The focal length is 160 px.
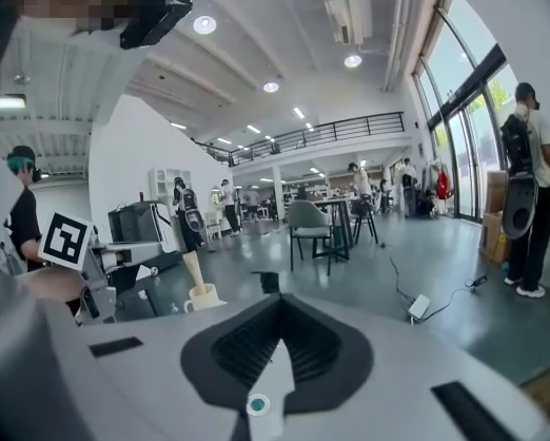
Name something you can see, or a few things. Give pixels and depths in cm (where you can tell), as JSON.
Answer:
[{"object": "black tap", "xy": [270, 282], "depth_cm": 34.6}, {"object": "drain", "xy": [258, 405]}, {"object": "white mug", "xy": [201, 301], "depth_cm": 42.9}]

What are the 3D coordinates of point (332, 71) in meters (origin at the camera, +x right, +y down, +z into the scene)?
(2.163, -5.885, 4.612)

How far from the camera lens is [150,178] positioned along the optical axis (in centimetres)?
279.6

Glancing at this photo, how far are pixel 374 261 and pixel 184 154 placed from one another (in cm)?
442.3

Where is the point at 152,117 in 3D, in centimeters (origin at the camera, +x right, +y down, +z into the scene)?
(-276.2, -222.6, 270.4)

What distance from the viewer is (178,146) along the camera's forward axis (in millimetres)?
3370

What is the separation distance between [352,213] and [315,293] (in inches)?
62.62

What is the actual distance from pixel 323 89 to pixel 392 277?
274.14 inches

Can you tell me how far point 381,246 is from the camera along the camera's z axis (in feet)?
6.65

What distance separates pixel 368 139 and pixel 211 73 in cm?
638.9

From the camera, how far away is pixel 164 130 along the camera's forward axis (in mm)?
3022

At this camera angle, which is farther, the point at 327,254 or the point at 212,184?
the point at 212,184

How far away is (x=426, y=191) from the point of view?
3140 millimetres

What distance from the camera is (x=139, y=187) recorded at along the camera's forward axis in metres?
2.58

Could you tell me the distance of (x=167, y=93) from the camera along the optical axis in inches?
179.10

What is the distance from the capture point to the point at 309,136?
602.1 cm

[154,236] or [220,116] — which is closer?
[154,236]

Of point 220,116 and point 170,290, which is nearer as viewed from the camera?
point 170,290
